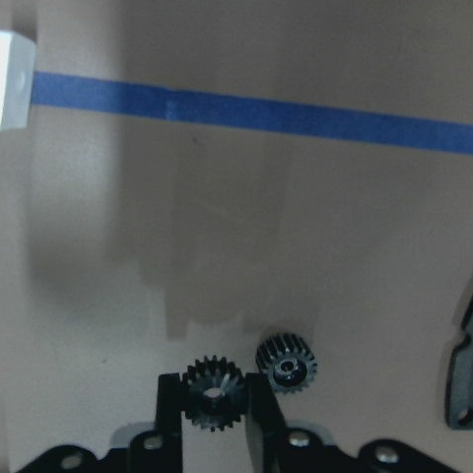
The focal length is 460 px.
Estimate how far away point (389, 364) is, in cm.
18.9
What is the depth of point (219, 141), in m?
0.153
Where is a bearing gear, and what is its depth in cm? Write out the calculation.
Pixel: (285, 359)
Edges: (270, 337), (303, 386)
Span in pixels = √((303 − 270)² + (386 − 337)²) = 59 px
Physical span ≈ 2.2 cm
Distance = focal length × physical span / span in pixels = 460 × 2.2 / 59 = 17.2 cm
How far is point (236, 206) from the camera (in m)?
0.161
